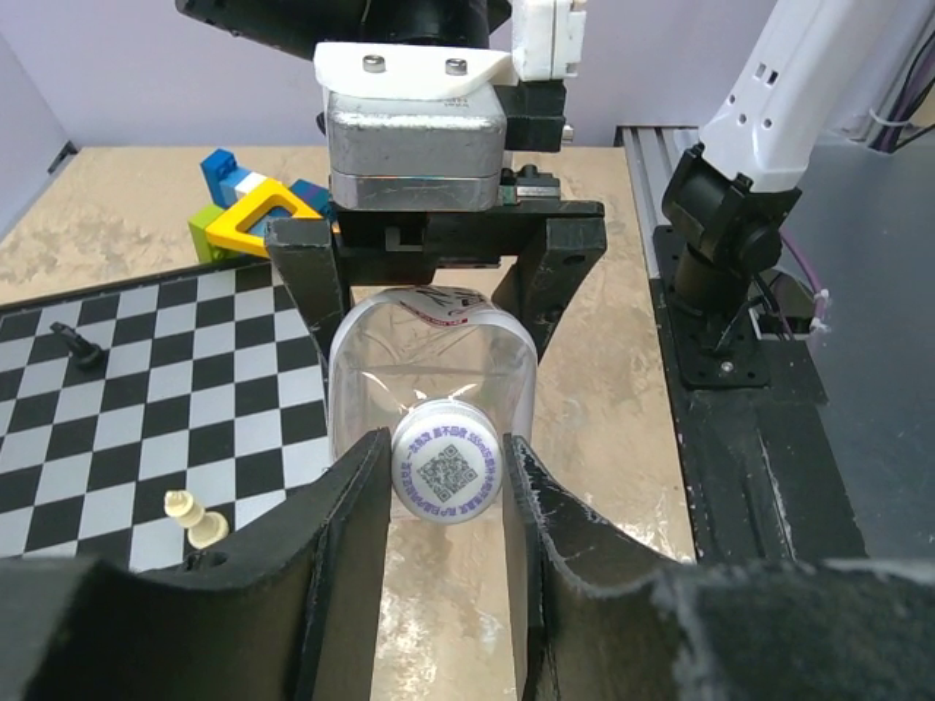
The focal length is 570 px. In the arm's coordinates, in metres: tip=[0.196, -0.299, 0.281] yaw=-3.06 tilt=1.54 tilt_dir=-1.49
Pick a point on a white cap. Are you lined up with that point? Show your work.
White cap: at (446, 444)
Where the gripper would land, going straight down: (445, 449)
Gap right in the image ≈ 0.002 m
Gap up in the image ≈ -0.003 m
Image right, in the arm's axes = (cos(yaw), sin(yaw)) = (cos(-3.06), sin(-3.06)) = (-0.997, -0.082)
Image up, in the arm's axes = (-sin(yaw), cos(yaw)) = (0.082, -0.997)
Move = gap right * image right + gap up * image up = 0.002 * (-0.997, -0.082) + (-0.003) * (0.082, -0.997) = (-0.002, 0.003) m
New position = tip + move = (0.196, -0.299) + (-0.002, 0.003) = (0.194, -0.296) m
Distance to move = sqrt((-0.002)^2 + 0.003^2) = 0.004 m
Lined up (within 0.02 m)? 0.004 < 0.02, so yes
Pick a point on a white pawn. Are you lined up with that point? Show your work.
White pawn: at (206, 526)
Where the gripper would land, going straight down: (445, 449)
Gap right in the image ≈ -0.185 m
Gap up in the image ≈ 0.078 m (measured in the arm's xy plane; from this camera angle, the point appears below the landing spot)
Image right, in the arm's axes = (cos(yaw), sin(yaw)) = (cos(-3.06), sin(-3.06)) = (-0.997, -0.082)
Image up, in the arm's axes = (-sin(yaw), cos(yaw)) = (0.082, -0.997)
Move = gap right * image right + gap up * image up = -0.185 * (-0.997, -0.082) + 0.078 * (0.082, -0.997) = (0.191, -0.063) m
New position = tip + move = (0.196, -0.299) + (0.191, -0.063) = (0.387, -0.362) m
Distance to move = sqrt(0.191^2 + (-0.063)^2) = 0.201 m
Lined up (within 0.02 m)? 0.201 >= 0.02, so no
